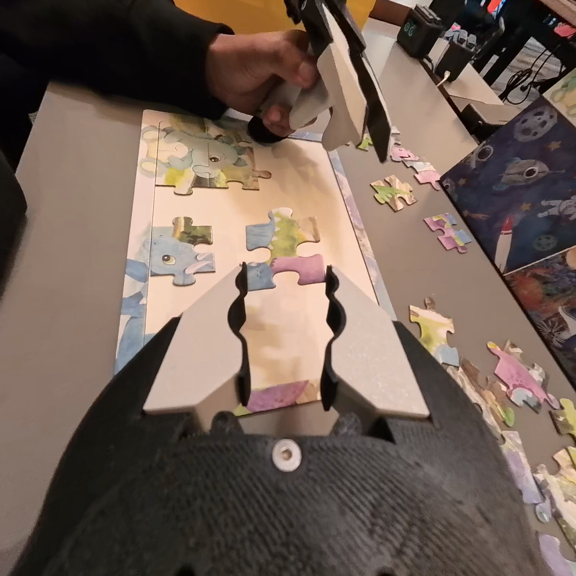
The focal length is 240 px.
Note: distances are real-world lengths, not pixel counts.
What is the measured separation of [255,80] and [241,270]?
0.21 m

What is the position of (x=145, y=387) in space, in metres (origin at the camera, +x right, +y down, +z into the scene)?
(-0.040, 0.028, 0.067)

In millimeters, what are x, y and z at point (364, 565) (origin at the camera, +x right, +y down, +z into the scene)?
(12, 43, 37)

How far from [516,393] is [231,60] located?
389mm

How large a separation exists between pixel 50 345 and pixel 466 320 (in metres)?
0.33

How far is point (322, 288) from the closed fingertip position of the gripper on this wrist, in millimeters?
68

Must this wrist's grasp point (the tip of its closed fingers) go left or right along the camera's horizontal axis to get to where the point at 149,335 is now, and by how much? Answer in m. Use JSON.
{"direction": "left", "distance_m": 0.094}

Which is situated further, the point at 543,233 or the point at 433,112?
the point at 433,112

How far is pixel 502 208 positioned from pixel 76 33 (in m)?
0.46

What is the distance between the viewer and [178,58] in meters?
0.23

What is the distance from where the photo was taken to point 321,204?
0.26 meters

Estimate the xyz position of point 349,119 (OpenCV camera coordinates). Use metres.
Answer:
(0.041, -0.113, 0.162)

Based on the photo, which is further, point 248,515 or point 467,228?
point 467,228

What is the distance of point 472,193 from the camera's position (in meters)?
0.30

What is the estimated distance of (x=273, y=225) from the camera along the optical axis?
0.23 m

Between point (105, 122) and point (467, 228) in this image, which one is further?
point (467, 228)

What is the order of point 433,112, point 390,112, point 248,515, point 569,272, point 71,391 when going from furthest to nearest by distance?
point 433,112 > point 390,112 > point 569,272 > point 71,391 > point 248,515

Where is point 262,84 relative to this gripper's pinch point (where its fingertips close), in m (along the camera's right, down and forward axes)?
(-0.025, -0.183, 0.082)

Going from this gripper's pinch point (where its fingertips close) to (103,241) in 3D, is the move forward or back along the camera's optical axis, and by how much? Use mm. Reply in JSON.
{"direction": "forward", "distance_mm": 30}

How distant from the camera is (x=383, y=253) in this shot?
0.25 metres

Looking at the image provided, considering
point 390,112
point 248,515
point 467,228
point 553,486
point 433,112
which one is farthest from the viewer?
point 433,112

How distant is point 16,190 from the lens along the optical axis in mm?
172

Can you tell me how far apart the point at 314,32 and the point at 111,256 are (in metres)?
0.21

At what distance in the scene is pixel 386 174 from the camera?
30.9cm

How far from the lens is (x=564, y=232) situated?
235 millimetres

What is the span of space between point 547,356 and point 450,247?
0.14 meters

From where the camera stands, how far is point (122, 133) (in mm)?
233
